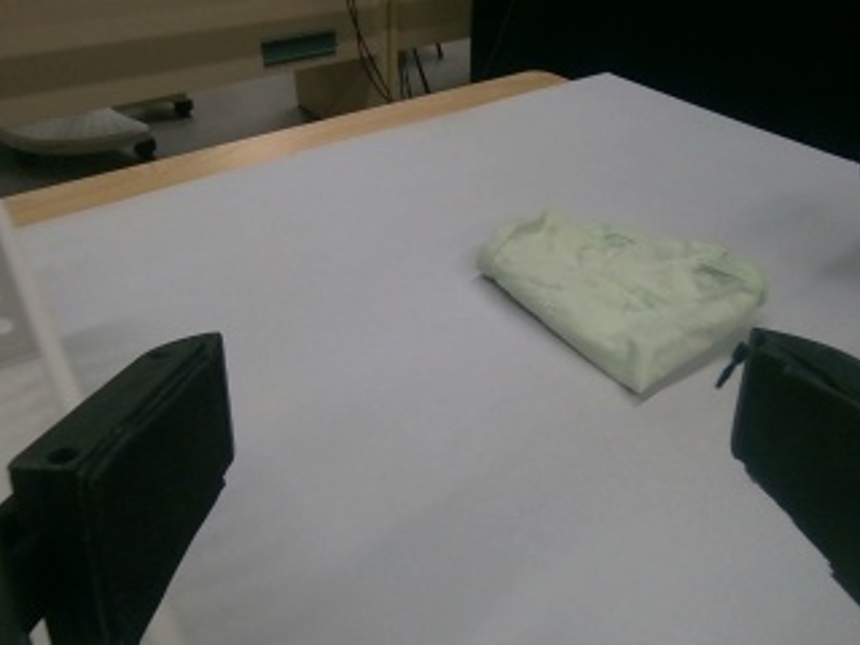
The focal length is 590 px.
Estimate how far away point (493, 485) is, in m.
0.245
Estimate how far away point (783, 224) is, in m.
0.415
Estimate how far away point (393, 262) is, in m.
0.367
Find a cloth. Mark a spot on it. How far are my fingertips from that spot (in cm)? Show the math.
Where the fingertips would meet: pixel (469, 361), depth ≈ 11.4 cm
Cloth: pixel (643, 299), depth ≈ 32.0 cm
Ahead = object depth - fingertip depth = 32.0 - 11.4 = 20.6 cm
Right of the fingertips ≈ 11.3 cm
Down from the fingertips ≈ -2.0 cm
Total distance = sqrt(ahead^2 + right^2 + down^2) = sqrt(20.6^2 + 11.3^2 + (-2.0)^2) = 23.6 cm
